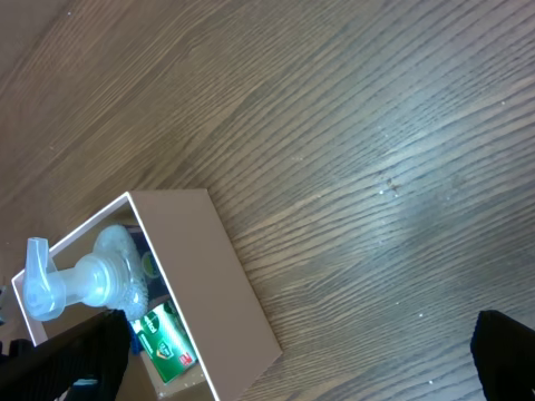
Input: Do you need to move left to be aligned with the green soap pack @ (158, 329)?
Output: yes
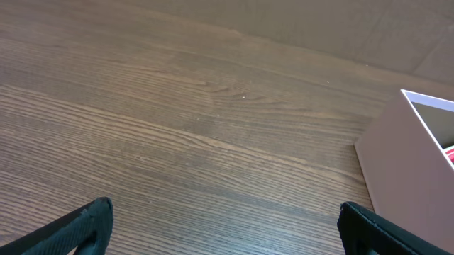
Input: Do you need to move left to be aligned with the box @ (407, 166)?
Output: no
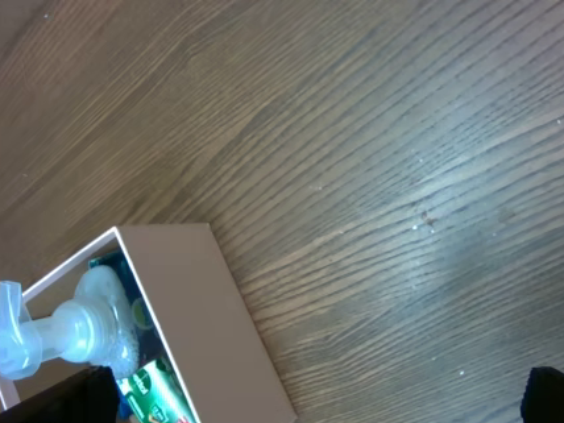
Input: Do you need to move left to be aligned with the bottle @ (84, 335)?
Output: yes
